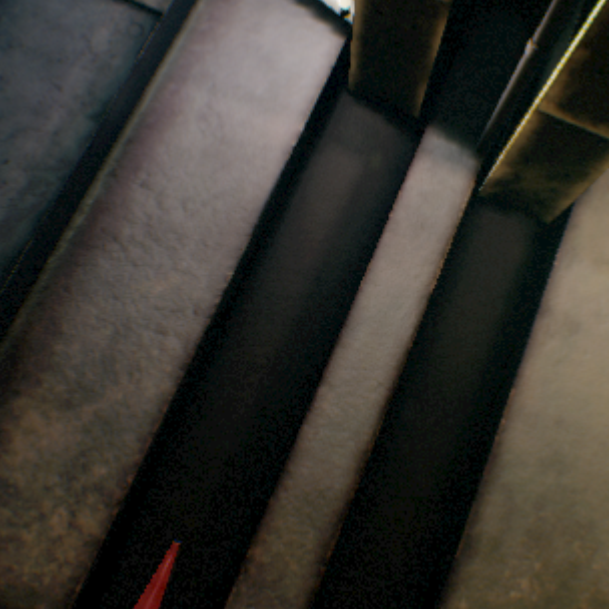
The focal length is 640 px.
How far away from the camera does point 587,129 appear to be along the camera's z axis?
3.74m

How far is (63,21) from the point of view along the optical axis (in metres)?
6.33

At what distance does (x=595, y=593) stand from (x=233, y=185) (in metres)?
4.00

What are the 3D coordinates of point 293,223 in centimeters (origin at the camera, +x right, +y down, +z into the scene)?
(-6, -69, 536)

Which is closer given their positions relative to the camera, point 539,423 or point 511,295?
point 539,423

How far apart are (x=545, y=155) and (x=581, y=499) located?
2.51m

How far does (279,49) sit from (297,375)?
268cm

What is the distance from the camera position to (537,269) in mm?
5217

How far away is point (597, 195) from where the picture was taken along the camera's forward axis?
496cm

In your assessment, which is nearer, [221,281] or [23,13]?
[221,281]

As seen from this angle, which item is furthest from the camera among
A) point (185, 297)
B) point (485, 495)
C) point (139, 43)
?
point (139, 43)

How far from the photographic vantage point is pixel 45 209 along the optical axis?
19.6 ft

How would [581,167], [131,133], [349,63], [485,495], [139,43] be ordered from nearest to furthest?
1. [581,167]
2. [485,495]
3. [131,133]
4. [349,63]
5. [139,43]

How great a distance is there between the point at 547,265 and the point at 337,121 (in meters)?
2.19

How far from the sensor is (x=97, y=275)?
4947 millimetres

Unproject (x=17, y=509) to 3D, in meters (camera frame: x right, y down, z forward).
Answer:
(-1.86, 1.34, 4.66)

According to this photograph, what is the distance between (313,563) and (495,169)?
3.16 metres

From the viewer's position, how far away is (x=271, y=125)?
5.14 meters

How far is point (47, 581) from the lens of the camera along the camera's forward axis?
456cm

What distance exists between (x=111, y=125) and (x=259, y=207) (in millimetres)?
1692

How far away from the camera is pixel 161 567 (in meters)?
4.43

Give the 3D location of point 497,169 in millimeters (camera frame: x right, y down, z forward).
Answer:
(1516, -1062, 4774)

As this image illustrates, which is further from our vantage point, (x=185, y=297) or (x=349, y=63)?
(x=349, y=63)
